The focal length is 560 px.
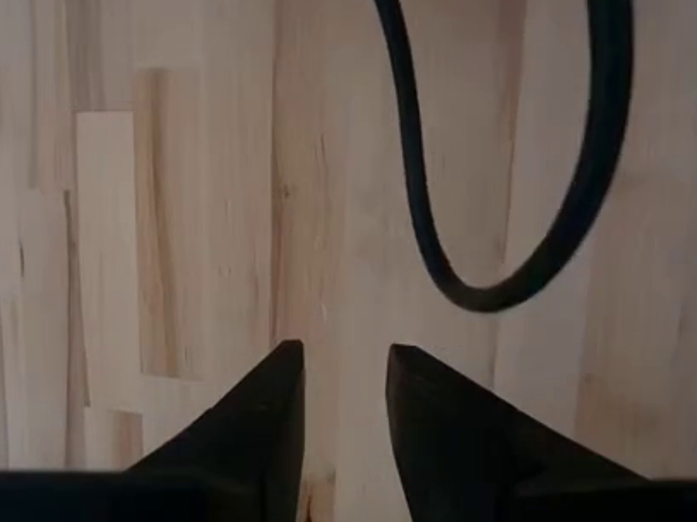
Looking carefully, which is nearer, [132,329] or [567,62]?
[567,62]

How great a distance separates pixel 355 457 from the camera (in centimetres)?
35.5

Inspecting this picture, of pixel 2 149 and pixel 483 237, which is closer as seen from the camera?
pixel 483 237

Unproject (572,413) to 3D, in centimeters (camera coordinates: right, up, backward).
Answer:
(13.0, -8.9, -33.0)

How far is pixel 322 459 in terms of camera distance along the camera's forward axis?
35.8 cm

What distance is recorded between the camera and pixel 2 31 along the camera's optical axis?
1.149ft

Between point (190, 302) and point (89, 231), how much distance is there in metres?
0.085

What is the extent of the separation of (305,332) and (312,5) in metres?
0.194

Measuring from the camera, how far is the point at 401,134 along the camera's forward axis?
323mm

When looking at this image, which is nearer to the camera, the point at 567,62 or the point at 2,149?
the point at 567,62

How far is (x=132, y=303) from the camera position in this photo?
364mm

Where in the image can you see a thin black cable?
(574,185)

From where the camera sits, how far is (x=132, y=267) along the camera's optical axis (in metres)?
0.360

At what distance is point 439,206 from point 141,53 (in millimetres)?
207

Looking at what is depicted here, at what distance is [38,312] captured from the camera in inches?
14.78

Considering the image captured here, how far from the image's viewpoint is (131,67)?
34.1 centimetres

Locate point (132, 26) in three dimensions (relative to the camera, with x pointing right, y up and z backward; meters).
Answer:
(-0.135, 0.146, -0.337)

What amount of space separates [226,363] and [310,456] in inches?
3.22
